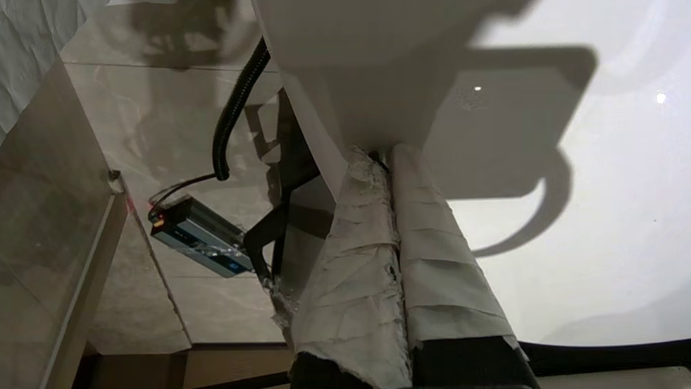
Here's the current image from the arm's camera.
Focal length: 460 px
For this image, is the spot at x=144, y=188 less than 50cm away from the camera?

No

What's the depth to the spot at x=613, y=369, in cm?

35.6

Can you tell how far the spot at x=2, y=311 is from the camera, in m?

0.543

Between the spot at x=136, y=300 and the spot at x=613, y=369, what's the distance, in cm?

112.4

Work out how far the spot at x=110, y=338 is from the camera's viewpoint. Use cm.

134.8

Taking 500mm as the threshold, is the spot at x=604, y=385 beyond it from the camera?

No

